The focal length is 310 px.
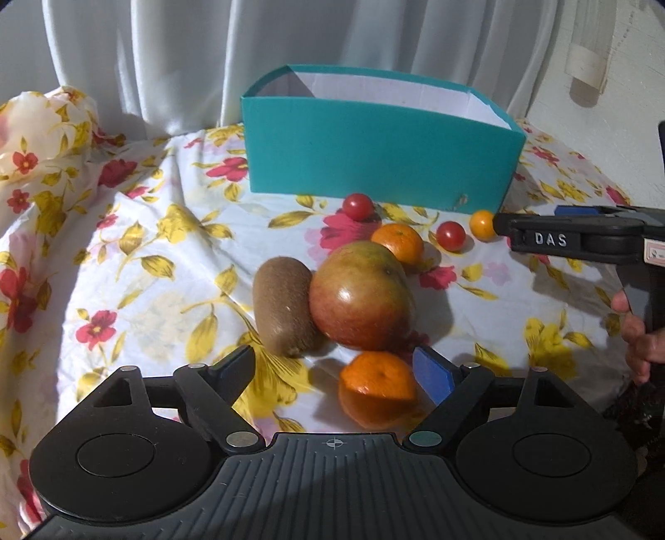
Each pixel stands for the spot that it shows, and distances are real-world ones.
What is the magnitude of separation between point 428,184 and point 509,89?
0.569m

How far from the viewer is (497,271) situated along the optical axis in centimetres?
26.1

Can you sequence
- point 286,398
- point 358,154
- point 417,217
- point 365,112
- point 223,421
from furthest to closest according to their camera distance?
point 417,217 > point 358,154 > point 365,112 > point 286,398 > point 223,421

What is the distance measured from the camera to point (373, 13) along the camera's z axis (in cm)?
39.4

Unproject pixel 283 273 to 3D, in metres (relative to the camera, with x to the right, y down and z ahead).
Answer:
(-0.032, -0.001, 0.203)

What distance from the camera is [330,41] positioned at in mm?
427

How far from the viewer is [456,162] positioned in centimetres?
27.7

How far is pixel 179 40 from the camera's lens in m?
0.329

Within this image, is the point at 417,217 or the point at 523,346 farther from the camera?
the point at 417,217

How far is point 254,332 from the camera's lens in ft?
0.686

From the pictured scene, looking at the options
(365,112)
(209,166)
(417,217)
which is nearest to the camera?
(365,112)

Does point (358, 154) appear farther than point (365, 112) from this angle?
Yes

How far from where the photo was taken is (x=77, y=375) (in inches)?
6.64

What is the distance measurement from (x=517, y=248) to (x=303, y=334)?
140 mm

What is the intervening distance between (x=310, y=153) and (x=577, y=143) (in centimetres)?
67.3

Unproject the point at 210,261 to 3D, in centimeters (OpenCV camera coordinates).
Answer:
(-10.1, -1.1, 24.5)

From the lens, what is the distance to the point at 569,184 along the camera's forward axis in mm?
424

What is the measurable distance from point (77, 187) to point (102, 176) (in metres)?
0.045

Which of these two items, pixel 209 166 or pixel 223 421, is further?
pixel 209 166

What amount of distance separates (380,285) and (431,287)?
98 mm

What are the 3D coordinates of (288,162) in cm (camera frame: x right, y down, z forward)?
(-4.5, -11.3, 29.9)

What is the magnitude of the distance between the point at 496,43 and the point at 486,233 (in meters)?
0.534

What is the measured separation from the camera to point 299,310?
185 millimetres
